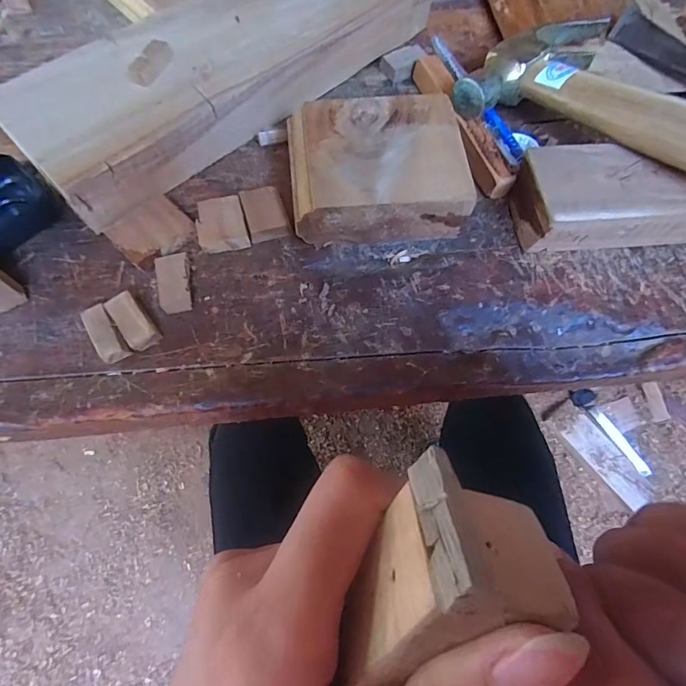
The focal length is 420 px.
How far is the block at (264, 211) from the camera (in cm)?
26.9
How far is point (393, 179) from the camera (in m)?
0.25
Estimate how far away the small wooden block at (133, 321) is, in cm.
23.7
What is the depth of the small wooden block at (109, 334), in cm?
23.2
